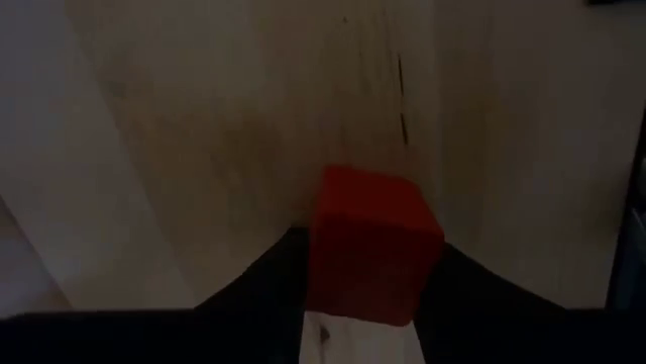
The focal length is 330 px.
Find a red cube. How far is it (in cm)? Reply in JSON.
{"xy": [378, 234], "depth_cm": 7.8}
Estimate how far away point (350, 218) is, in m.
0.077
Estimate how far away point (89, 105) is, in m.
0.090
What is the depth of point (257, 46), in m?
0.086
